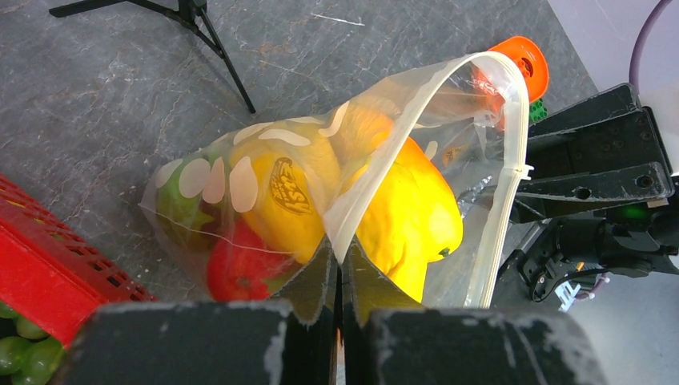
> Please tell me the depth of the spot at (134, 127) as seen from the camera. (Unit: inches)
12.6 inches or so.
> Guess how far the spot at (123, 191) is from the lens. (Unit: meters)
It's about 0.312 meters away.
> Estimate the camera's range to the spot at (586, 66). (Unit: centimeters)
The spot at (586, 66) sits about 61.0 centimeters away.
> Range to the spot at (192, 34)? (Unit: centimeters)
Maybe 34.8 centimeters.
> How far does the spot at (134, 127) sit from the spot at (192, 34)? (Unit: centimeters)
Roughly 11.2 centimeters in a straight line.
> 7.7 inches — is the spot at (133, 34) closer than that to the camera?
No
